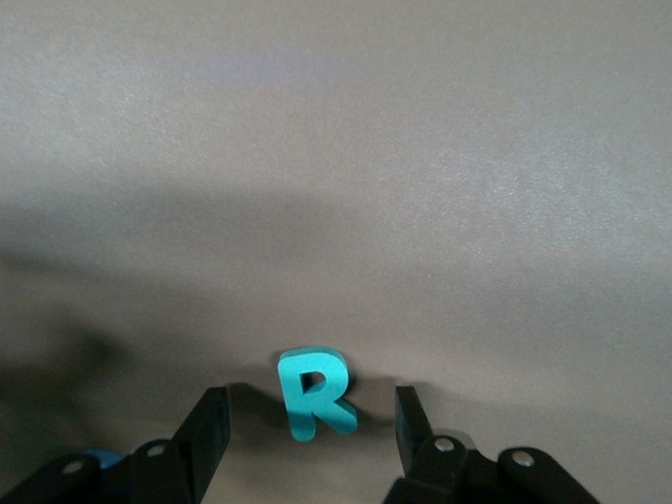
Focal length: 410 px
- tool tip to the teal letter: 0.012 m.
